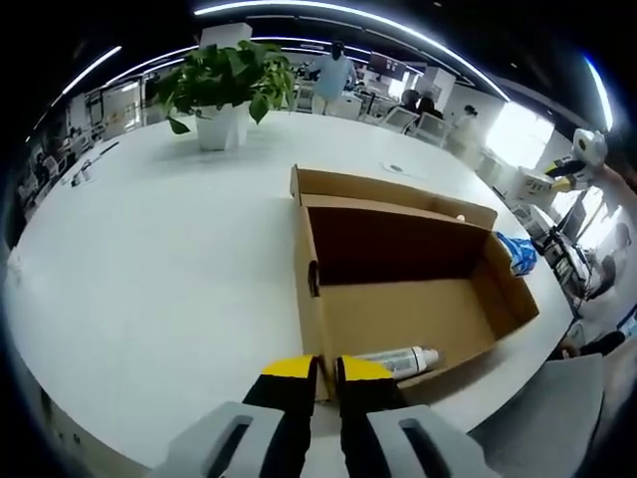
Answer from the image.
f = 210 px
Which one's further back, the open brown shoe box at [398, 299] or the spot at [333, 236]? the open brown shoe box at [398, 299]
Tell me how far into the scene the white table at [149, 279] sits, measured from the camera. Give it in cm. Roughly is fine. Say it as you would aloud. nineteen centimetres
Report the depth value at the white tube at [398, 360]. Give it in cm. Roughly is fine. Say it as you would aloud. seventeen centimetres
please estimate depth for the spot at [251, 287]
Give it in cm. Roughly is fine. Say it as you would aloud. twenty-two centimetres
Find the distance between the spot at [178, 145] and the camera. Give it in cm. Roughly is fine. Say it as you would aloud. forty-three centimetres
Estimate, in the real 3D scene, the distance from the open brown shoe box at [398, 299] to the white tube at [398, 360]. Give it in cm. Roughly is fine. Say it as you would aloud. nine centimetres
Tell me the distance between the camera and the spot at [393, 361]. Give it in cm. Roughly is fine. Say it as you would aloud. sixteen centimetres
